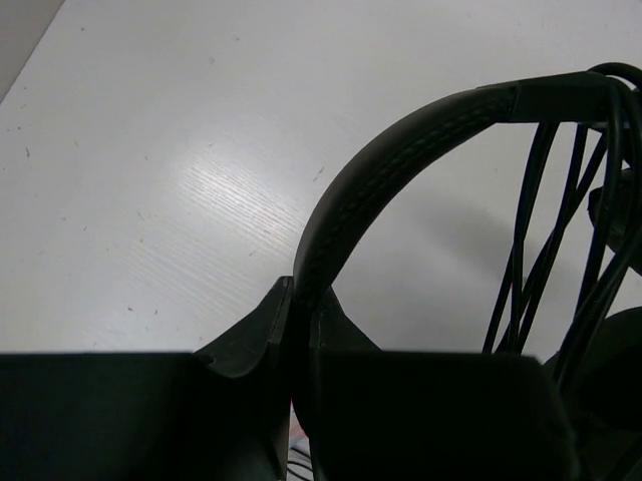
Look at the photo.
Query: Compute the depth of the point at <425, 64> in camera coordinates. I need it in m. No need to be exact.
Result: The point at <425, 64> sits about 0.39 meters away.
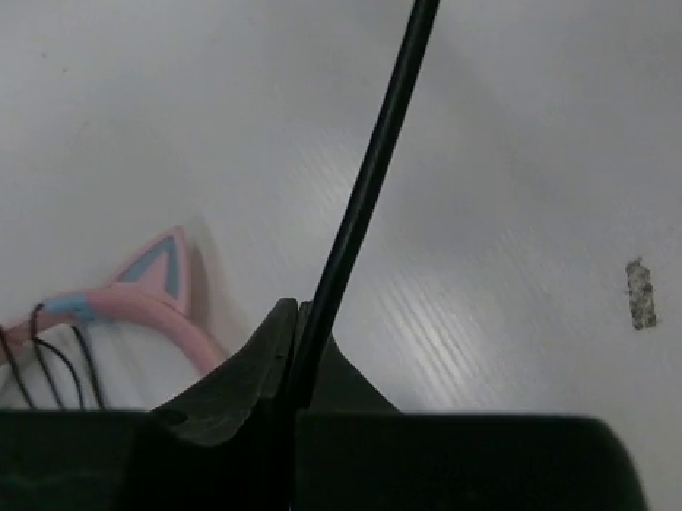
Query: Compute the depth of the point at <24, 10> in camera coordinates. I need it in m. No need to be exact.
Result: The point at <24, 10> sits about 0.40 meters away.
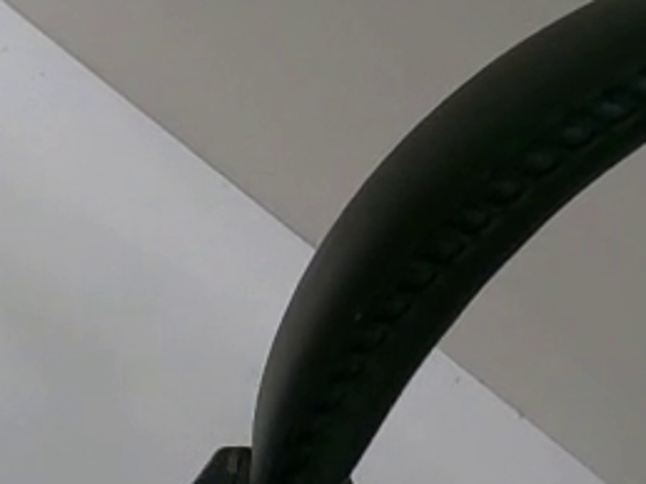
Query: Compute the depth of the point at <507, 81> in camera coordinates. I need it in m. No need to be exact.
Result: The point at <507, 81> sits about 0.11 meters away.
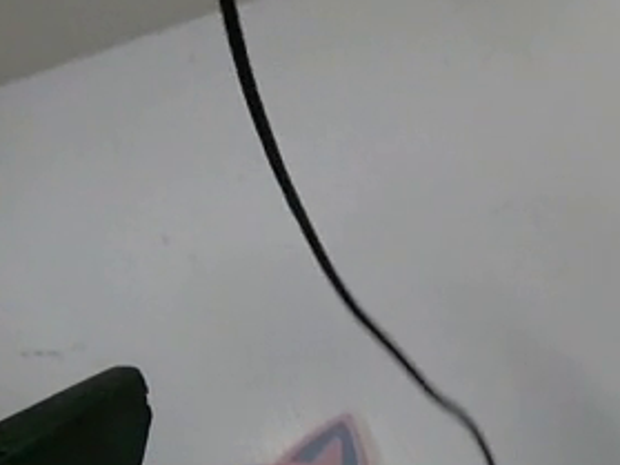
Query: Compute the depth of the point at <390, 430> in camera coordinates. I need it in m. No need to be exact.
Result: The point at <390, 430> sits about 0.50 meters away.
